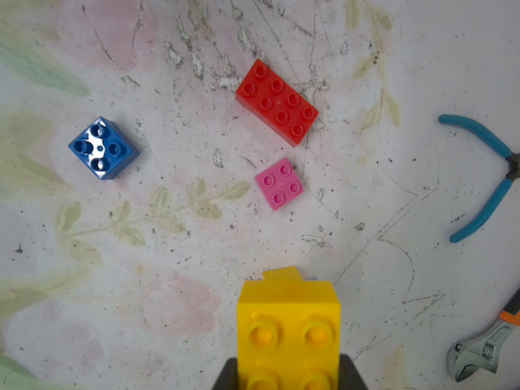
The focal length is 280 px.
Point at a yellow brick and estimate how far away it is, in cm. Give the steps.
Location: (288, 309)
Edge pixels: (238, 366), (338, 366)
Size in pixels = 338 - 238 = 100 px
Actual size: about 3.1 cm
Distance from the camera = focal length * actual size / size in pixels = 280 * 3.1 / 100 = 8.7 cm
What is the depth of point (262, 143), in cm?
24.4
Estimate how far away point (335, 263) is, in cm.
26.9
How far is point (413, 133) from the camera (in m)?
0.267
